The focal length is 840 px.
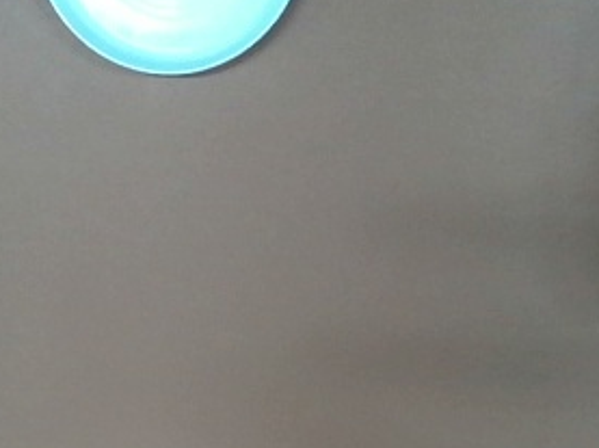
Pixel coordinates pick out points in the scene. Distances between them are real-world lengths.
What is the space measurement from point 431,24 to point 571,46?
0.328 ft

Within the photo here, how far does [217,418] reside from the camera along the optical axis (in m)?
0.645

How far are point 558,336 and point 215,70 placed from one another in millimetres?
325

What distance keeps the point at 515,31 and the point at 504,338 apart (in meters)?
0.224

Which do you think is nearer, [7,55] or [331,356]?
[7,55]

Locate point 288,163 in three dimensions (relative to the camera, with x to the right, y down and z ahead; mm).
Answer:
(-9, -43, 618)

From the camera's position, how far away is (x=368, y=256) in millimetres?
631

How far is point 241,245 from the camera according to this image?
625 mm

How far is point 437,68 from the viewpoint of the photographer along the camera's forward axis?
61.2 cm

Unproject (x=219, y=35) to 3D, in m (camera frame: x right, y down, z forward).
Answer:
(-0.057, -0.130, 0.592)

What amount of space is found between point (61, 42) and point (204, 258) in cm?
18.6

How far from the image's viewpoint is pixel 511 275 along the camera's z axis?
63.8 cm

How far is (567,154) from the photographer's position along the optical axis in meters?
0.625

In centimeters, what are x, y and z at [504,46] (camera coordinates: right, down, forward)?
(14.2, -12.3, 61.1)

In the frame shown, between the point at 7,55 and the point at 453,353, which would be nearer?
the point at 7,55

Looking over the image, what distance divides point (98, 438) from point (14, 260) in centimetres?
15.5

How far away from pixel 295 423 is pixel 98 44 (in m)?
0.318

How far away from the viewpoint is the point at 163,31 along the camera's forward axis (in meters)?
0.591

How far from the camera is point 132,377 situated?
63.7 centimetres

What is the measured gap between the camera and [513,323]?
0.643m
